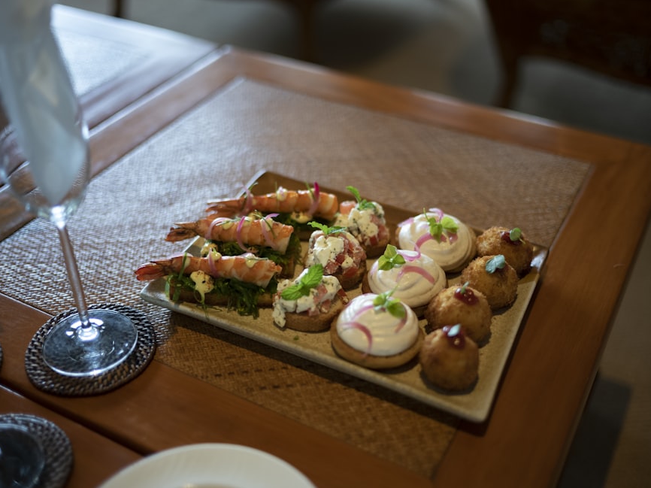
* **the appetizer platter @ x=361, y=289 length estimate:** 10 inches
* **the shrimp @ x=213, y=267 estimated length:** 4 inches
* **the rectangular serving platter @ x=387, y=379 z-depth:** 25 inches
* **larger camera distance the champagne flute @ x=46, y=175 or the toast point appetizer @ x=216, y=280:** the toast point appetizer
